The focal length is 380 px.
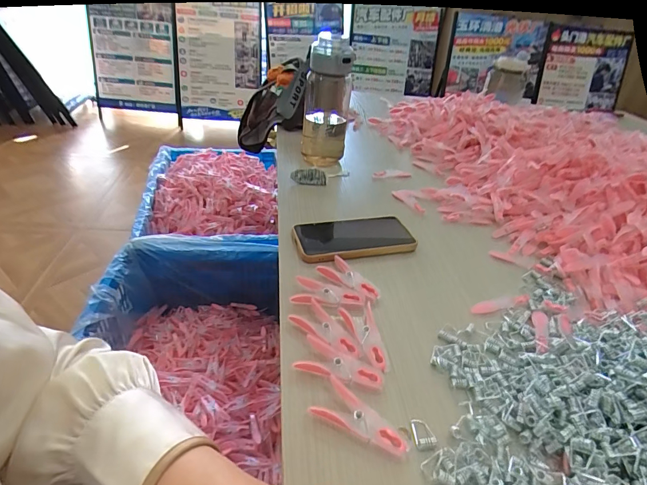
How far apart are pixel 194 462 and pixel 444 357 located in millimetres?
233

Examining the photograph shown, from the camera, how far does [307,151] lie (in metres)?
0.708

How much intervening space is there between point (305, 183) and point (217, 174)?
0.731 m

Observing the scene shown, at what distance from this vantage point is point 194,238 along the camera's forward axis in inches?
40.83

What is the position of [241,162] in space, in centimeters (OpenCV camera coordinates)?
(-30.0, -29.2, 138.9)

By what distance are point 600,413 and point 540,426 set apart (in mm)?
47

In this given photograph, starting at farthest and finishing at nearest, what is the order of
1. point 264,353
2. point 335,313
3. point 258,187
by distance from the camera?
point 258,187
point 264,353
point 335,313

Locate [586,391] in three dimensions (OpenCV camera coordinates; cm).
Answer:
(21.4, 12.2, 31.2)

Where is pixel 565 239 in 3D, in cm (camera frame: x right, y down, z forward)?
(33.3, -0.4, 52.7)

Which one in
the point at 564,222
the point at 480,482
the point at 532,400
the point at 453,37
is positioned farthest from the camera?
the point at 453,37

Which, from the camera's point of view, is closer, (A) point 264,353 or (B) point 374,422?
(B) point 374,422

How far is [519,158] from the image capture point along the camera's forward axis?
67.0 centimetres

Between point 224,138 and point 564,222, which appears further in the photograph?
point 224,138

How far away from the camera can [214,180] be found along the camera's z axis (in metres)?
1.255

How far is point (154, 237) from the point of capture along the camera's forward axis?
1.003 meters

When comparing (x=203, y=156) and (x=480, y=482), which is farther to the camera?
(x=203, y=156)

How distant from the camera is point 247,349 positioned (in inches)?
37.62

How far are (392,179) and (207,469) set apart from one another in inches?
21.70

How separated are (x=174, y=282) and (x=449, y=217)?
770mm

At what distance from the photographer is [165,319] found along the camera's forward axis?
3.386ft

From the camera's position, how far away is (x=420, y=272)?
487 mm

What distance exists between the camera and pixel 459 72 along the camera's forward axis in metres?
2.367
